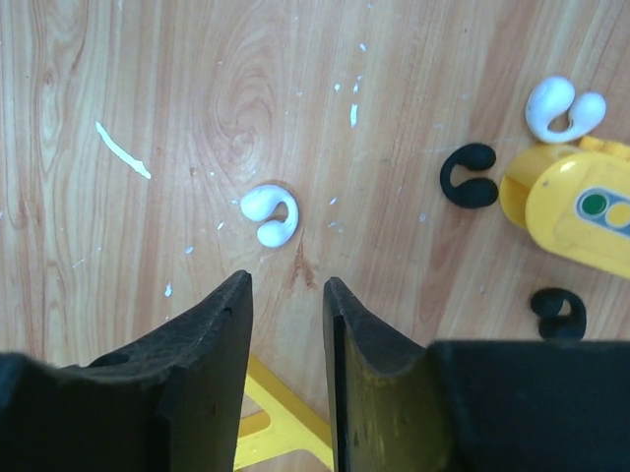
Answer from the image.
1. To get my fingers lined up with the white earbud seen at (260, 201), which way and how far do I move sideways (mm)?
left: 13 millimeters
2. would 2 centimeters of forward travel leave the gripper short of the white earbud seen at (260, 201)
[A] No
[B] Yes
B
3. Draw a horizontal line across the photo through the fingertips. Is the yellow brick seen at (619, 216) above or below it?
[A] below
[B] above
B
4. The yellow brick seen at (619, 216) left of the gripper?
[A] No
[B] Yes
A
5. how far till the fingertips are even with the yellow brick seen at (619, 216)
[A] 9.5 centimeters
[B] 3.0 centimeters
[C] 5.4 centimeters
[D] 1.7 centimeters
D
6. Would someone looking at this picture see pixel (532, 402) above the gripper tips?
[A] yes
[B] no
B
